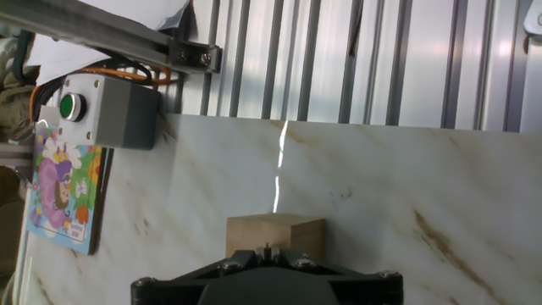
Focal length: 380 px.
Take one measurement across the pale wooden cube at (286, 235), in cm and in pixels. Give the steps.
Real span ≈ 8.0 cm
Endpoints: (227, 234), (324, 237)
Span in the image = √((324 - 227)² + (237 - 234)²) = 97 px
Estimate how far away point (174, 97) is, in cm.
43.4
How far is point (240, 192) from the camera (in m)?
0.371
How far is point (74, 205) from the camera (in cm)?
49.7
